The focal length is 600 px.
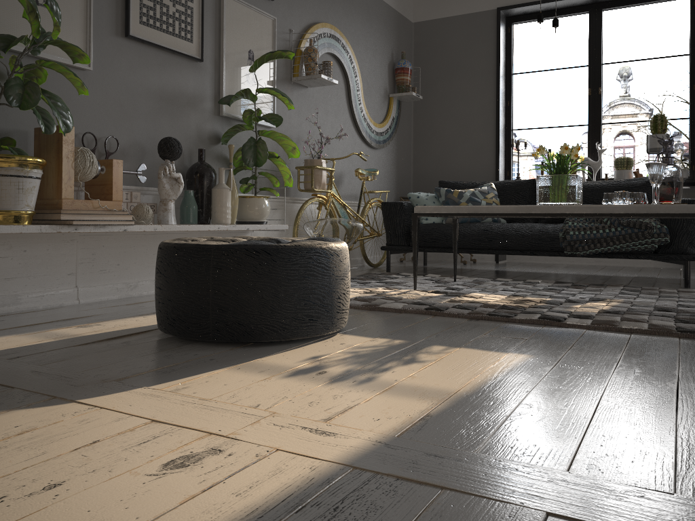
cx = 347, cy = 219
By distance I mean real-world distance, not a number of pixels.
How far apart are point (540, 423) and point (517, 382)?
0.31 meters

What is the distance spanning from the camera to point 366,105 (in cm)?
568

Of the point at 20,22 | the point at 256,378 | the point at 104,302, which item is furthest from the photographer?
the point at 104,302

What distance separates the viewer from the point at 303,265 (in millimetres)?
2016

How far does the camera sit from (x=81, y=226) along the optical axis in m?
2.64

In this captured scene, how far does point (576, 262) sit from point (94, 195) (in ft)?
15.6

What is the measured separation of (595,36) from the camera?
591cm

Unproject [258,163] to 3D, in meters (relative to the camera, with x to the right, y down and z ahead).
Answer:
(-0.55, -0.35, 3.73)

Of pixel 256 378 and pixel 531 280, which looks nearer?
pixel 256 378

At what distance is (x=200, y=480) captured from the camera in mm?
955

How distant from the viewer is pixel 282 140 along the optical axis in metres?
4.00

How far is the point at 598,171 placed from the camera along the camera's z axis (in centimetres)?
589

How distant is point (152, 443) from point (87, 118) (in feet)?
7.60

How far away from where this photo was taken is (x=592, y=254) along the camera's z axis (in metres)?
4.15

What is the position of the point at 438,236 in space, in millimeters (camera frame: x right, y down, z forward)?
(710, 132, 4668)

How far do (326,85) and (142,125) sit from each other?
5.77 feet

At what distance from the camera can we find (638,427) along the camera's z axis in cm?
122

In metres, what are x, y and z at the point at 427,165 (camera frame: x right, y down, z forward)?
(0.87, -0.59, 6.55)

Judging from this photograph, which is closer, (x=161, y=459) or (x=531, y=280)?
(x=161, y=459)

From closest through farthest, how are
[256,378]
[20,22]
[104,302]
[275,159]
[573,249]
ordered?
[256,378], [20,22], [104,302], [275,159], [573,249]

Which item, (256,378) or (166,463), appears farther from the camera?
(256,378)

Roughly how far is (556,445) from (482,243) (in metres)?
3.44

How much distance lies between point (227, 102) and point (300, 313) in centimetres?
206
